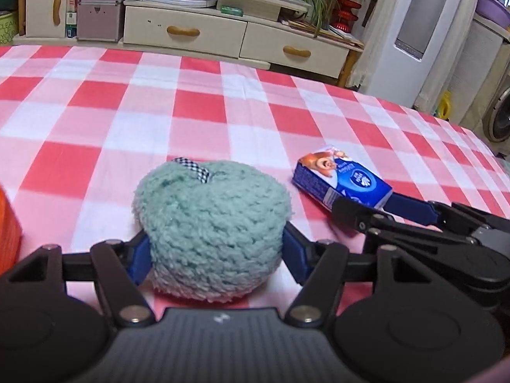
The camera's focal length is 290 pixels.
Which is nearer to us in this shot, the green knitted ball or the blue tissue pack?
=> green knitted ball
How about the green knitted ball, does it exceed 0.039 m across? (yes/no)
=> yes
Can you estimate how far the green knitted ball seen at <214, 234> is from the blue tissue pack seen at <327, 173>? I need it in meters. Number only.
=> 0.124
